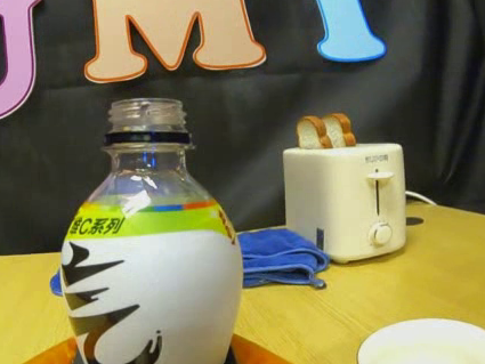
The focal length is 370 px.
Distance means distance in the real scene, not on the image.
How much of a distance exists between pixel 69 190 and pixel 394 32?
812 millimetres

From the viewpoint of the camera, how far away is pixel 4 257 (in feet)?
1.698

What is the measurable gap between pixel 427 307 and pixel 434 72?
0.674 m

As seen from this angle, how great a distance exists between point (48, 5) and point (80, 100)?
23.9 cm

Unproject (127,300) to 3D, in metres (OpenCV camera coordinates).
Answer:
(-0.029, 0.036, 0.088)

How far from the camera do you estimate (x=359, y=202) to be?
44.2 cm

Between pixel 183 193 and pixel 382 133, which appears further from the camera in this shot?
pixel 382 133

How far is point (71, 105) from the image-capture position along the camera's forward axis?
0.591m

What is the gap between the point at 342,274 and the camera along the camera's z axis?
0.418 metres

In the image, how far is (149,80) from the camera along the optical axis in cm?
62.5

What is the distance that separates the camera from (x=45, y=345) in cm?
26.0

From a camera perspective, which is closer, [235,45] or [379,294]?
[379,294]

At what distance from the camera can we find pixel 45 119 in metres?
0.580

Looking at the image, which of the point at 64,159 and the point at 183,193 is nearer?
the point at 183,193

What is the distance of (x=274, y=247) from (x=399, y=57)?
593mm

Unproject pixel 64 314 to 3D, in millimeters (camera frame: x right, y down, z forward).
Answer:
(-179, 162, 327)

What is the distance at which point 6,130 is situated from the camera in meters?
0.558

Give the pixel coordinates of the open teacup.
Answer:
(430, 358)
